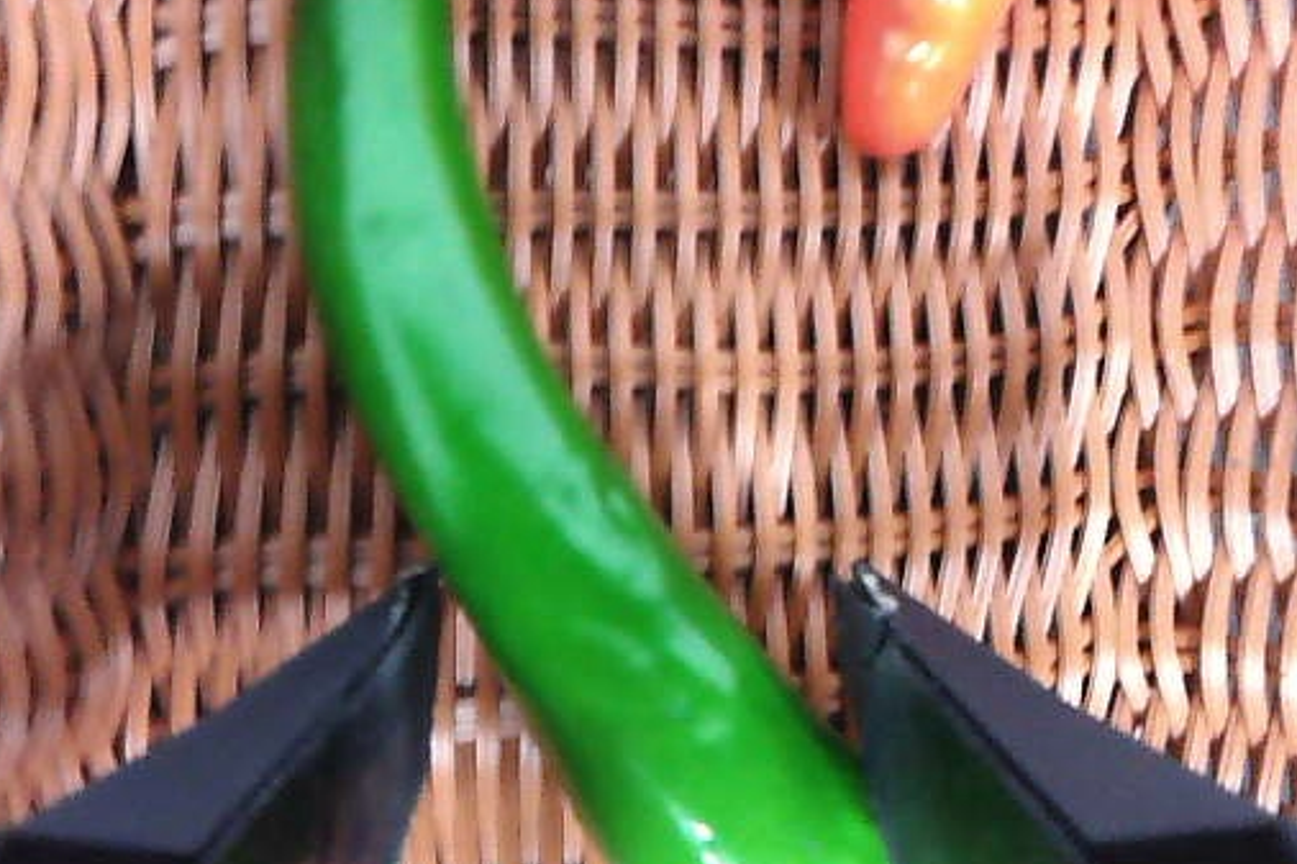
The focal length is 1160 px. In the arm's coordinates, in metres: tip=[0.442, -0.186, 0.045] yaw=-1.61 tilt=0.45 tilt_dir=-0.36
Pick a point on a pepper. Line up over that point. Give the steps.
Pepper: pixel (498, 447)
Spot straight below the gripper: (641, 606)
Error right in the image ≈ -0.017 m
Error up in the image ≈ 0.018 m
Image right, in the arm's axes = (cos(yaw), sin(yaw)) = (cos(-1.61), sin(-1.61)) = (-0.039, -0.999)
Image up, in the arm's axes = (-sin(yaw), cos(yaw)) = (0.999, -0.039)
Move = error right * image right + error up * image up = -0.017 * (-0.039, -0.999) + 0.018 * (0.999, -0.039) = (0.019, 0.016) m
Goal = tip + move = (0.442, -0.186) + (0.019, 0.016) = (0.461, -0.170) m
Distance to move = sqrt(0.019^2 + 0.016^2) = 0.025 m
Lined up already (within 0.02 m)? 0.025 >= 0.02, so no
